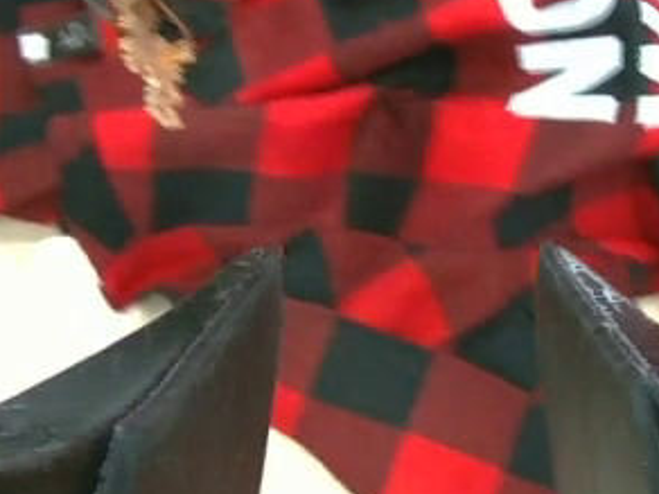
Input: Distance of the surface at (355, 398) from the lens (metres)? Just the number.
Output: 0.325
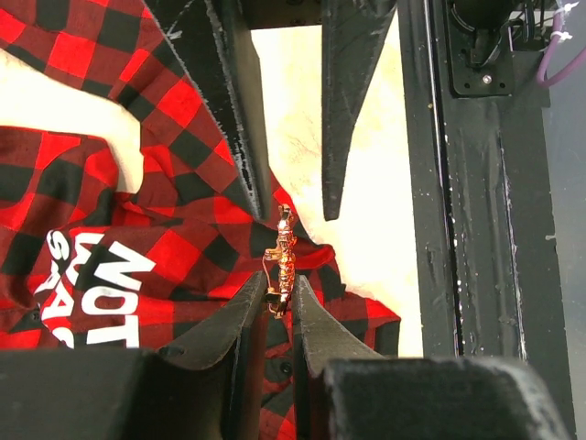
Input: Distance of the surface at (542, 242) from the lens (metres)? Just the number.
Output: 0.377
